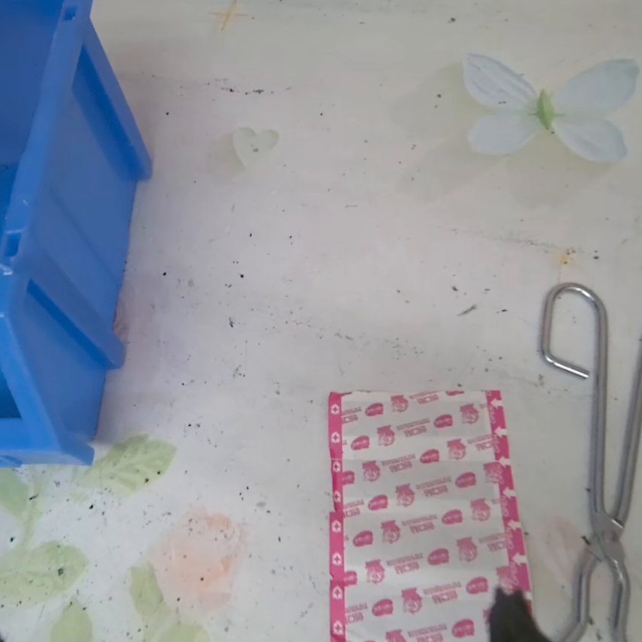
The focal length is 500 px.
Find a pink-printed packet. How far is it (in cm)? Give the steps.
Position in the image: (427, 535)
Edges: (330, 530), (521, 528)
Span in the image = √((521 − 330)² + (530 − 528)²) = 191 px
Actual span ≈ 8.7 cm
Distance from the camera = focal length × actual span / span in the image = 500 × 8.7 / 191 = 22.8 cm
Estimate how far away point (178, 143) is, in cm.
36.4
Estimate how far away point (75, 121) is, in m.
0.267
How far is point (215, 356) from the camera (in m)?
0.295
